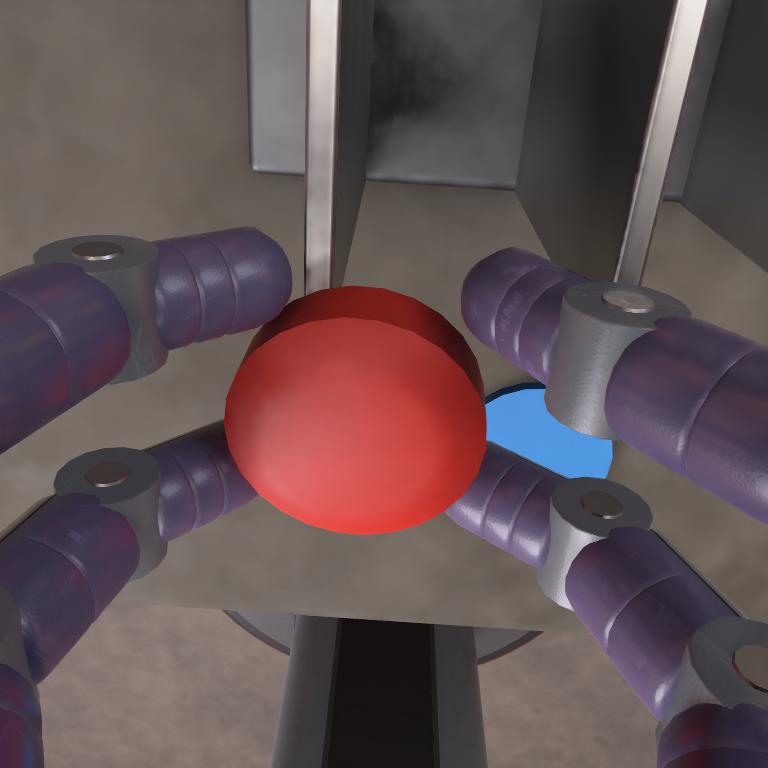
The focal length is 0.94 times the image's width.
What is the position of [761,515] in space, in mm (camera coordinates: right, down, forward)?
(48, 17, 94)

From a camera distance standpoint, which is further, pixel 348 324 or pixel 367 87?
pixel 367 87

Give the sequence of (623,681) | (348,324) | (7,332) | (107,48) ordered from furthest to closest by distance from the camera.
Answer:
(623,681), (107,48), (348,324), (7,332)

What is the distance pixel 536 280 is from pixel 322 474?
5.5 centimetres

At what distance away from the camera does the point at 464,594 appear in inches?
14.52

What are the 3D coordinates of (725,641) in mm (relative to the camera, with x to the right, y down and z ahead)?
(52, 39, 111)

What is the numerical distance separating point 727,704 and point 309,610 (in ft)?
0.982

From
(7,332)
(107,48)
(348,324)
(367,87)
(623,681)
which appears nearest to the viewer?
(7,332)

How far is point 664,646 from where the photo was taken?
114 millimetres

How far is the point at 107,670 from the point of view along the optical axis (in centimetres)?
151.6

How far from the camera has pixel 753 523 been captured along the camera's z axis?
0.342 m

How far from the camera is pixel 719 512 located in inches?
13.38

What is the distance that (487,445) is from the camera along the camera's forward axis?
158 mm

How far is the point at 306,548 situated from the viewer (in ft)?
1.173

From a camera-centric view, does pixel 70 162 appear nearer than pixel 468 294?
No

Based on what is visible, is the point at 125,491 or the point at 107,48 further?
the point at 107,48

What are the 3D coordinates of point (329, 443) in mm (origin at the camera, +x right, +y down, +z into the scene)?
(-10, 11, 139)

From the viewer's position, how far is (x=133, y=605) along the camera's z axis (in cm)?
142.6

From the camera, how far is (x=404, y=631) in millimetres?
921

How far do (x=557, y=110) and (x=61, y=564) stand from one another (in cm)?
16.7

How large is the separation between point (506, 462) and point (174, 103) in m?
0.189

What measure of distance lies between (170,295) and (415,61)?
16.3 centimetres

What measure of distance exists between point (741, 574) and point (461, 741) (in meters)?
0.532
